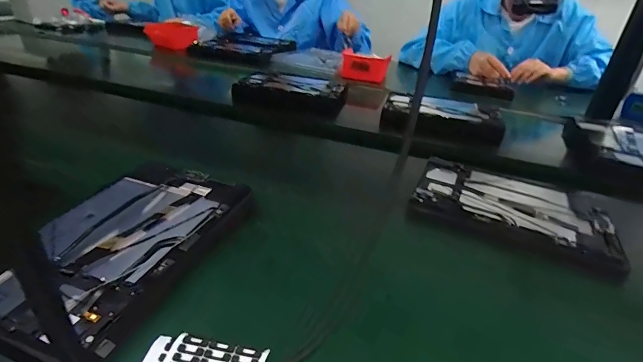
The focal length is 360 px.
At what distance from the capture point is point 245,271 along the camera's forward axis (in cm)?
39.2

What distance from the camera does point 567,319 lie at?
1.340ft

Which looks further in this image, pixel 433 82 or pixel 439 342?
pixel 433 82

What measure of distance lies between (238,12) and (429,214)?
1.325 m

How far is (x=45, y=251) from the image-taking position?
322mm

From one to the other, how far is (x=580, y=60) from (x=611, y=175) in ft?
1.939

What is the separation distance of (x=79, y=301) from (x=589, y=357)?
19.39 inches

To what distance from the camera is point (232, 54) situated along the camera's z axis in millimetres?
1209

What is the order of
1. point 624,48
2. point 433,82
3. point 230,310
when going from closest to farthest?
point 230,310, point 624,48, point 433,82

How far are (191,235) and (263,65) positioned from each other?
35.95 inches

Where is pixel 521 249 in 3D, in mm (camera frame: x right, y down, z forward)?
(243, 83, 441)

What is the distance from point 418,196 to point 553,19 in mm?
973

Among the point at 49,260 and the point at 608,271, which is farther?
the point at 608,271

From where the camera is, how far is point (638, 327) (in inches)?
14.43

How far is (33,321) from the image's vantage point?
26.5 cm

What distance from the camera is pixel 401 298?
47.1cm

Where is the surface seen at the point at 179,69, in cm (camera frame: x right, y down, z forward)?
(-49.5, -38.9, 127.1)

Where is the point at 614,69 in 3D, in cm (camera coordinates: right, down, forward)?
(63.4, -24.1, 78.8)

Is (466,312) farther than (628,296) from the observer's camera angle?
Yes

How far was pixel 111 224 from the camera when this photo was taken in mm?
360

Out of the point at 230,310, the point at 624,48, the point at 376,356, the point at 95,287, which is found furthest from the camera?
the point at 624,48

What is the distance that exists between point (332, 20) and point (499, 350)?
4.076ft

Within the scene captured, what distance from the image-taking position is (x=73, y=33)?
4.254 ft
